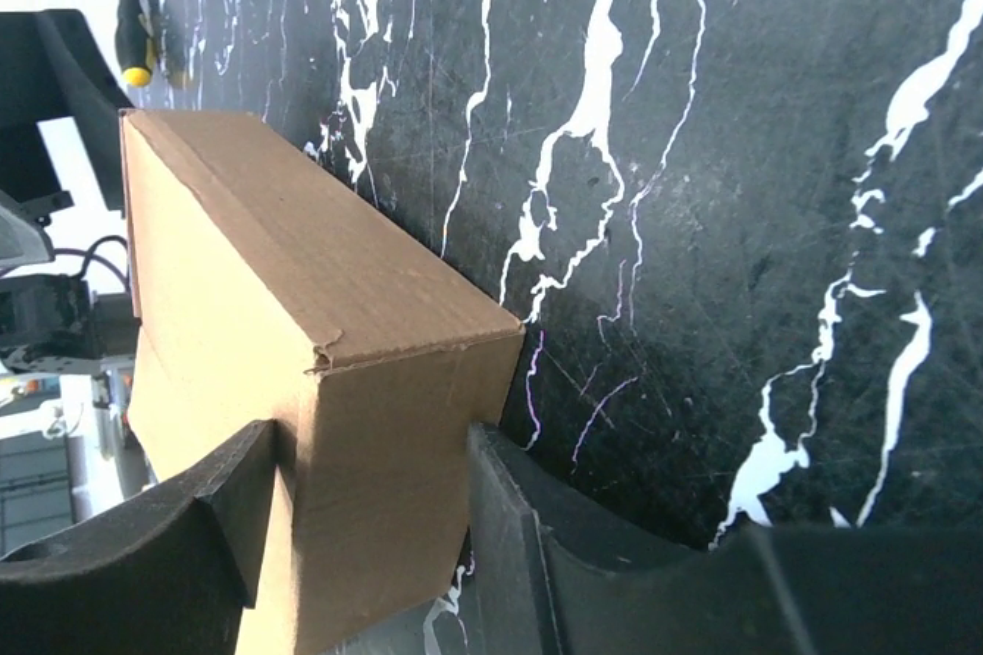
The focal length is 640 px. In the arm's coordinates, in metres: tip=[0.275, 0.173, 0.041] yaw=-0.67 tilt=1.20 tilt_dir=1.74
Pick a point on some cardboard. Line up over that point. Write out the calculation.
Cardboard: pixel (318, 329)
Where the gripper would land: (476, 416)
Error right in the picture ≈ 0.010 m, ignoring height (the point only appears left of the landing spot because of the viewpoint)
Error up in the picture ≈ 0.027 m
Picture right, in the arm's axes = (cos(yaw), sin(yaw)) = (cos(-0.67), sin(-0.67)) = (0.784, -0.621)
Picture up, in the arm's axes = (-sin(yaw), cos(yaw)) = (0.621, 0.784)
Move = error right × picture right + error up × picture up = 0.010 × (0.784, -0.621) + 0.027 × (0.621, 0.784) = (0.025, 0.015) m
Target = tip + move = (0.275, 0.173) + (0.025, 0.015) = (0.300, 0.188) m
Length of the move = √(0.025² + 0.015²) = 0.029 m
Lined up before the move (within 0.02 m)? 0.029 ≥ 0.02, so no
